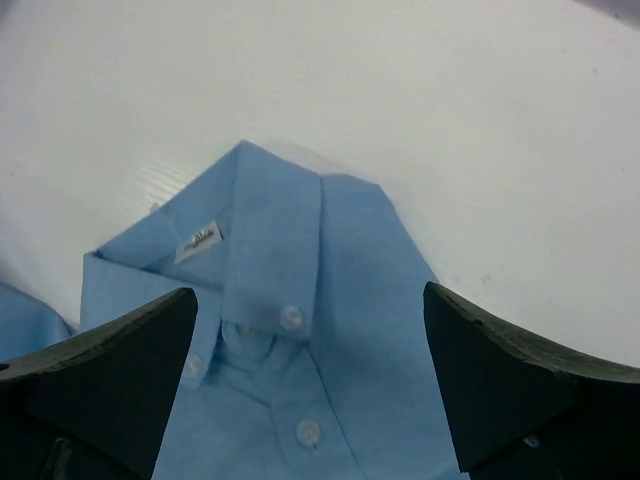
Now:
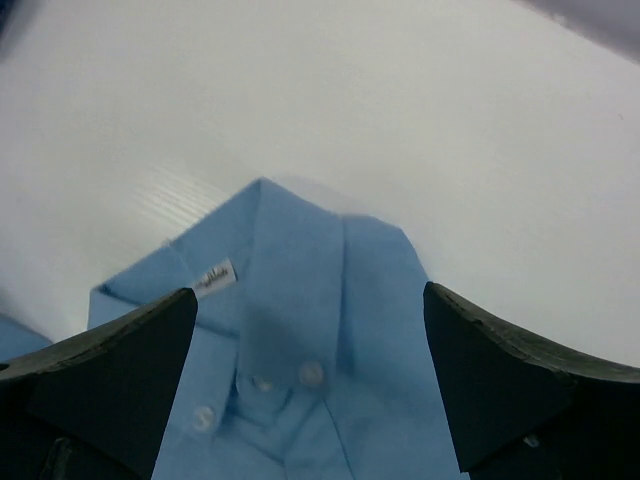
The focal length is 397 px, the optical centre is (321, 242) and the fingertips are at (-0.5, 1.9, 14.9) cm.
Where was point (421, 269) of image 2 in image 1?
[398, 221]
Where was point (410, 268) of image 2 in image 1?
[387, 221]
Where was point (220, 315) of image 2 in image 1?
[206, 272]
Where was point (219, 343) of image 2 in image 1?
[204, 296]
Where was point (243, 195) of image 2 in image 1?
[226, 160]
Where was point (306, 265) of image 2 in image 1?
[285, 220]
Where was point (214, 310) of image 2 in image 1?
[200, 268]
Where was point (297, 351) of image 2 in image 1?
[279, 301]
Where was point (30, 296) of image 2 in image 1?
[26, 263]
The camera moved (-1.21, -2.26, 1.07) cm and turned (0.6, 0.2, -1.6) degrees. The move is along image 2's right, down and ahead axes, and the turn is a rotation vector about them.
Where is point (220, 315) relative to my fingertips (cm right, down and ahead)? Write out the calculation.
Match in image 1: (206, 272)
Lens distortion: small
Without the rotation = (206, 272) rotated by (-0.6, -0.2, 1.6) degrees = (204, 273)
Parallax in y = 273 - 315 = -42 px
Pixels from centre = 273 - 242 = 31 px
Depth = (focal length * move down - pixels from centre * move ahead) / parallax = (397 * (-2.26) - 31 * 1.07) / (-42) = (-897.22 - 33.17) / (-42) = -930.39 / (-42) = 22.2 cm
Right of the camera = (x - centre x) * depth / focal length = (220 - 321) * 22.2 / 397 = -5.6 cm
Down from the camera = (y - centre y) * depth / focal length = (315 - 242) * 22.2 / 397 = 4.1 cm
Offset = (right, down, depth) - fingertips = (-5.6, 4.1, 22.2) - (-0.5, 1.9, 14.9) = (-5.1, 2.2, 7.3) cm
Between the fingers? no
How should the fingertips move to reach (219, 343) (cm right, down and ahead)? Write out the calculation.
Match in image 1: (204, 296)
Lens distortion: small
Without the rotation = (204, 296) rotated by (-0.6, -0.2, 1.6) degrees = (201, 297)
Parallax in y = 297 - 343 = -46 px
Pixels from centre = 297 - 242 = 55 px
Depth = (focal length * move down - pixels from centre * move ahead) / parallax = (397 * (-2.26) - 55 * 1.07) / (-46) = (-897.22 - 58.85) / (-46) = -956.07 / (-46) = 20.8 cm
Right of the camera = (x - centre x) * depth / focal length = (219 - 321) * 20.8 / 397 = -5.3 cm
Down from the camera = (y - centre y) * depth / focal length = (343 - 242) * 20.8 / 397 = 5.3 cm
Offset = (right, down, depth) - fingertips = (-5.3, 5.3, 20.8) - (-0.5, 1.9, 14.9) = (-4.8, 3.4, 5.9) cm
Between the fingers? no
